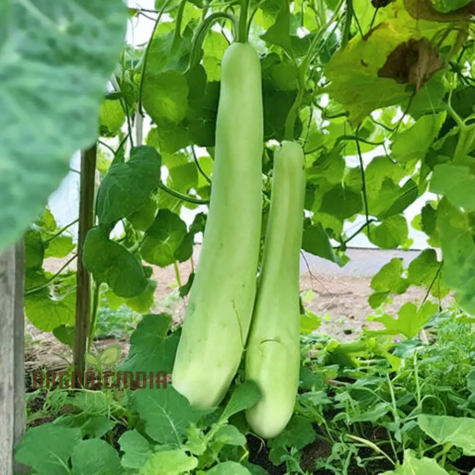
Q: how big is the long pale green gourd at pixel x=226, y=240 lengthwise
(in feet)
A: 1.9 ft
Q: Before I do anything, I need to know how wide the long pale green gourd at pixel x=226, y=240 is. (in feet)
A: 0.3 ft
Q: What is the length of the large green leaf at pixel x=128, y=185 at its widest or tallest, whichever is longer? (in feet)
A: 0.5 ft
